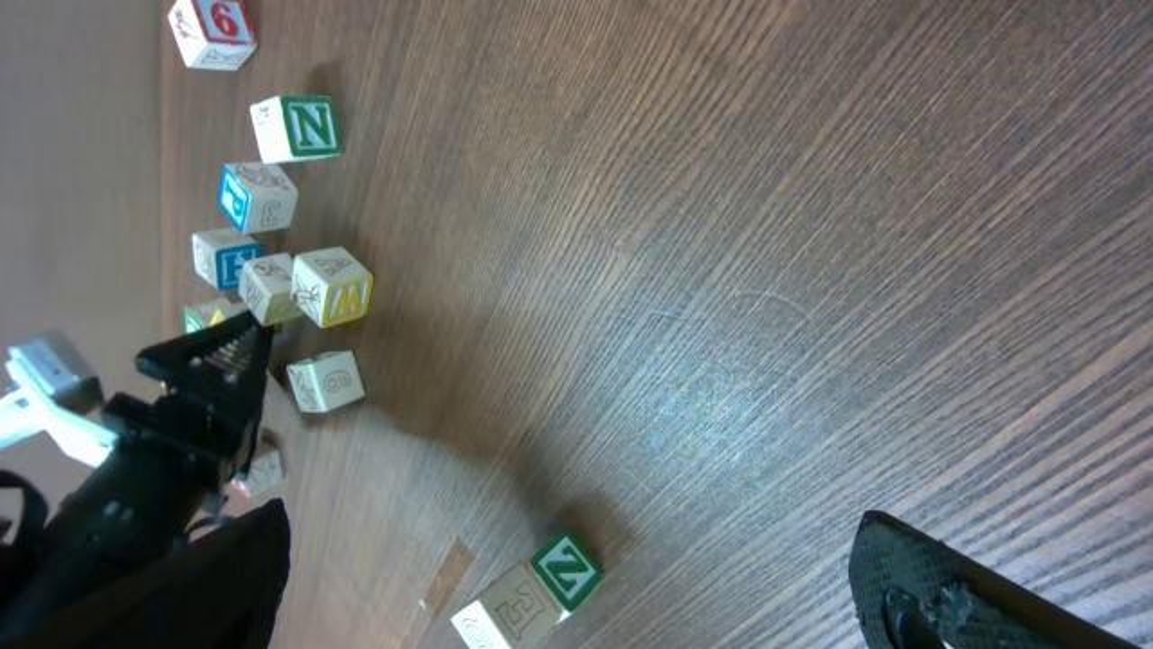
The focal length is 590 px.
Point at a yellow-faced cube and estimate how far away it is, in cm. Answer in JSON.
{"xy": [330, 276], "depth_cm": 30.8}
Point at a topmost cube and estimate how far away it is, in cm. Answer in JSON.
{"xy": [213, 33], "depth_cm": 31.5}
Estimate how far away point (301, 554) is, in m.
0.49
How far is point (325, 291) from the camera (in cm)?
30.4
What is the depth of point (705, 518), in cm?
23.6
